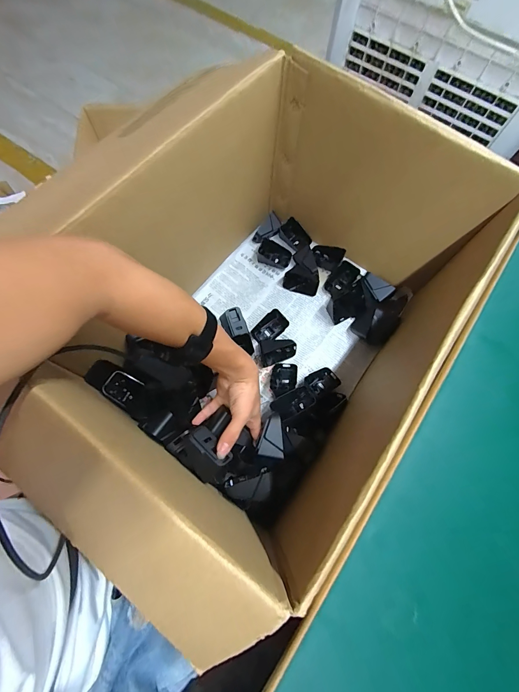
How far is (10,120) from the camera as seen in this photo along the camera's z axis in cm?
165.8

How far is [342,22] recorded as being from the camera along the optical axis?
60.1cm

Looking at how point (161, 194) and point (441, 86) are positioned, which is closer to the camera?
point (161, 194)

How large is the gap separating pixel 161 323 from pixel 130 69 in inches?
99.32

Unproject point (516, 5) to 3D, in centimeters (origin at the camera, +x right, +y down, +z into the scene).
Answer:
(37.5, -49.7, 45.8)

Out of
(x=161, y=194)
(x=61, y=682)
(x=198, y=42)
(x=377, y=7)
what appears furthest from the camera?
(x=198, y=42)

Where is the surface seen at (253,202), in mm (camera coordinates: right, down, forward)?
(-12, -292, 640)

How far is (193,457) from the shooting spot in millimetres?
454

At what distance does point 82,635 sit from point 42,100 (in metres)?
2.32

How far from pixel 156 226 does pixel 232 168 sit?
0.17 meters

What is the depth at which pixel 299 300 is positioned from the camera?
26.64 inches

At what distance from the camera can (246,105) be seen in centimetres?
45.2

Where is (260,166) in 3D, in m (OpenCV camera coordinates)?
(0.001, -0.331, 0.580)

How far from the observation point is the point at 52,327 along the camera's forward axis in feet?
0.73

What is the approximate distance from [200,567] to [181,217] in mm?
463

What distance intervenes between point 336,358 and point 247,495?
1.031 ft

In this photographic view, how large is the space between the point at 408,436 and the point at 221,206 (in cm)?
48.4

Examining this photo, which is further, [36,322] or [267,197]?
[267,197]

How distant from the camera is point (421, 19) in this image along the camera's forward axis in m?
0.54

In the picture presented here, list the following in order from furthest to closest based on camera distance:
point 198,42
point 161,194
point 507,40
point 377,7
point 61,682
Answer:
point 198,42 > point 377,7 > point 507,40 > point 161,194 > point 61,682

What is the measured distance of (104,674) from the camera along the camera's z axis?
0.33m

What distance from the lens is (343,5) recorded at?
581 millimetres

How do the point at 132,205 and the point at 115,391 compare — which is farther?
the point at 115,391
